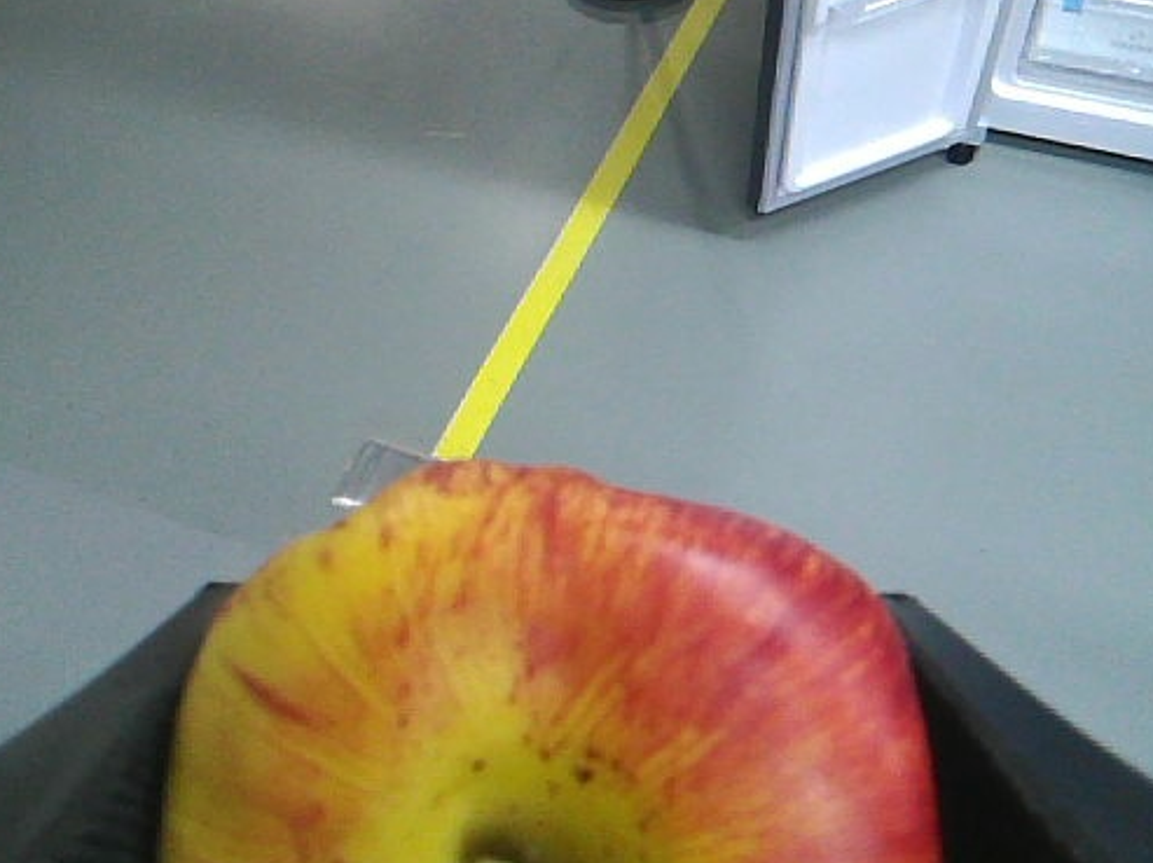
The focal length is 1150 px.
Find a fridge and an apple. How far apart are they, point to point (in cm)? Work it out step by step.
Fridge: pixel (1107, 5), depth ≈ 168.7 cm
Apple: pixel (534, 723), depth ≈ 9.0 cm
Gap across the image ≈ 97.7 cm
Depth gap = 168.7 − 9.0 = 159.7 cm
Distance = √(gap across the image² + depth gap²) = √(97.7² + 159.7²) = 187.2 cm
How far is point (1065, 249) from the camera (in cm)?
172.3
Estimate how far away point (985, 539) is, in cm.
142.2
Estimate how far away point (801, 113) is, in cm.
158.6
